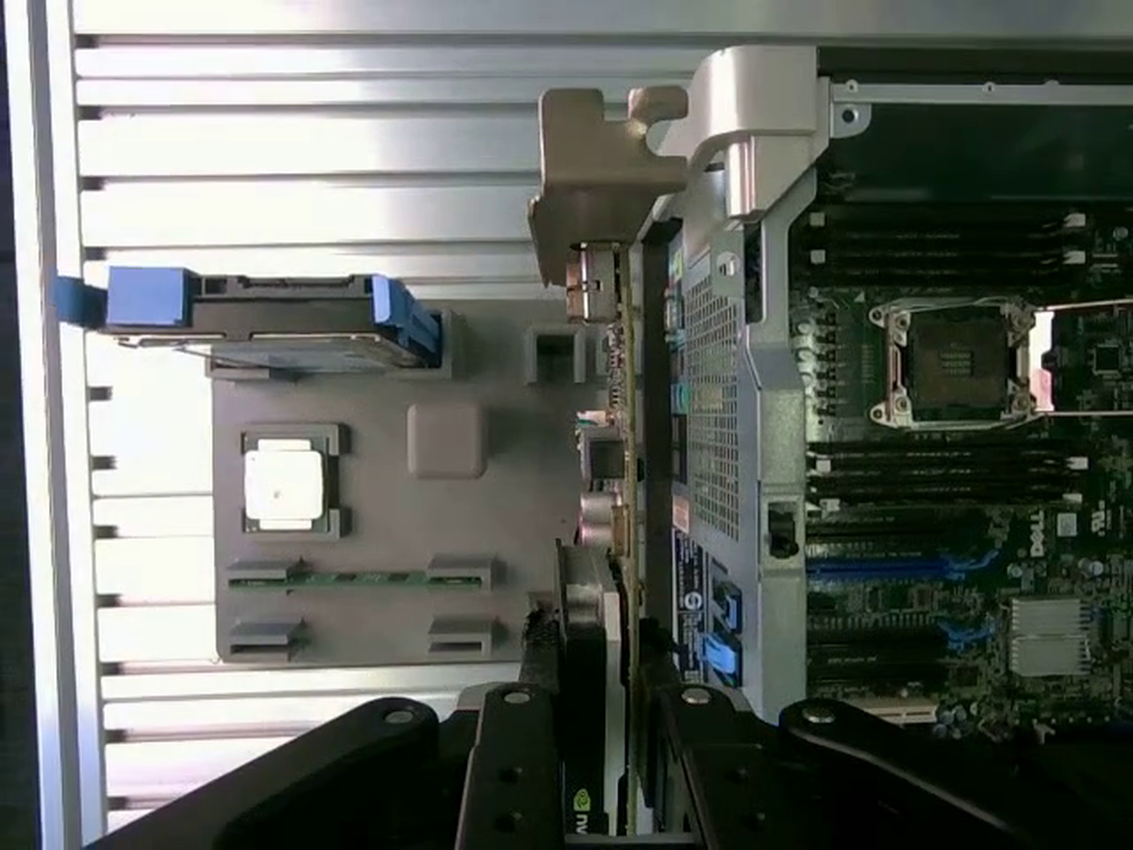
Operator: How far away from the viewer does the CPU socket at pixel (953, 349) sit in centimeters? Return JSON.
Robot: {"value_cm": 39.6}
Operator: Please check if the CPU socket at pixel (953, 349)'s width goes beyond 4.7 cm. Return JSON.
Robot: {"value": true}
